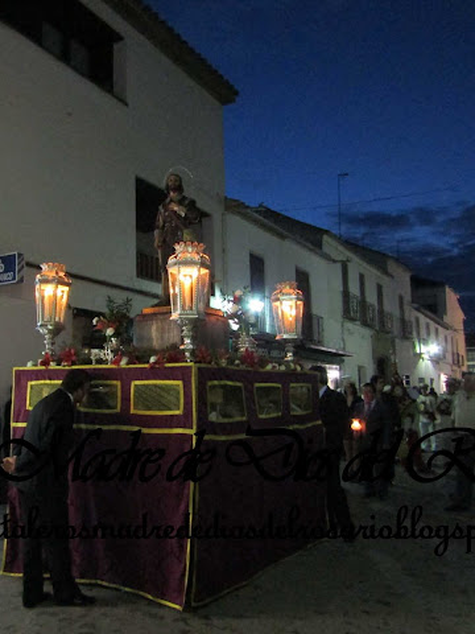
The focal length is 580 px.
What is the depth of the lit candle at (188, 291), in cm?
519.9
